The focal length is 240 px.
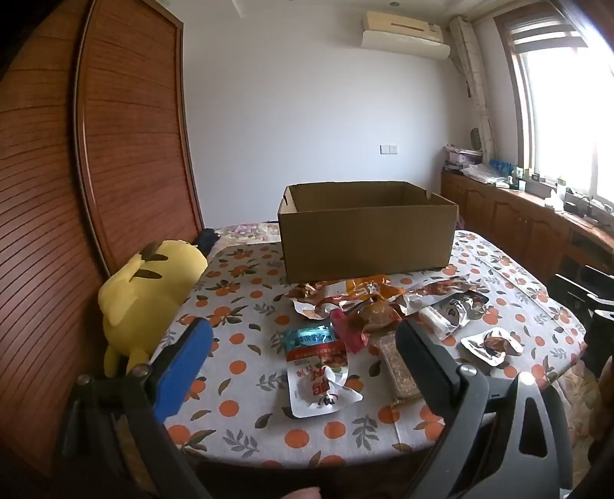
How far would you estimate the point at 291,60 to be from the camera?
156.5 cm

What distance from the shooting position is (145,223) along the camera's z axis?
2.421 feet

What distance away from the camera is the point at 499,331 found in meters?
0.227

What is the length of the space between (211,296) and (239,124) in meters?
1.969

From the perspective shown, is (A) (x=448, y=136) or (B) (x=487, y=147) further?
(A) (x=448, y=136)

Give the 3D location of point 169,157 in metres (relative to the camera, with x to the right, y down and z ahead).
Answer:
(-0.631, -0.451, 0.897)

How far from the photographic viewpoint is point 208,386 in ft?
0.700

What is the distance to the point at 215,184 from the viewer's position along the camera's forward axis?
2.079 metres

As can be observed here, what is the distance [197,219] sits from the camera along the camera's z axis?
1.194 metres

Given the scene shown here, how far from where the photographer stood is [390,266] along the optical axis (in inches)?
15.21

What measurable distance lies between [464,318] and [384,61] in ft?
7.664

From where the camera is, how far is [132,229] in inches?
25.90

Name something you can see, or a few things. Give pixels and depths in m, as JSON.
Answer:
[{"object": "red-and-white pouch", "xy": [321, 378], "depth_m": 0.207}, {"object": "long seed bar", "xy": [397, 366], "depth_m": 0.208}, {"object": "open brown cardboard box", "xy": [365, 234], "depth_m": 0.356}, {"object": "orange-print cloth", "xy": [238, 422], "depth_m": 0.175}, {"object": "yellow plush toy", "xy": [146, 291], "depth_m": 0.491}]

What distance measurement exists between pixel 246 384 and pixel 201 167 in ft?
7.317

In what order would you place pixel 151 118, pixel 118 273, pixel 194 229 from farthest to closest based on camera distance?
pixel 194 229, pixel 151 118, pixel 118 273

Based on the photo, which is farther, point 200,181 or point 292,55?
point 200,181

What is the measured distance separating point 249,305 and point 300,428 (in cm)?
21.0

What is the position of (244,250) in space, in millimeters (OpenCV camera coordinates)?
(-141, -10, 535)
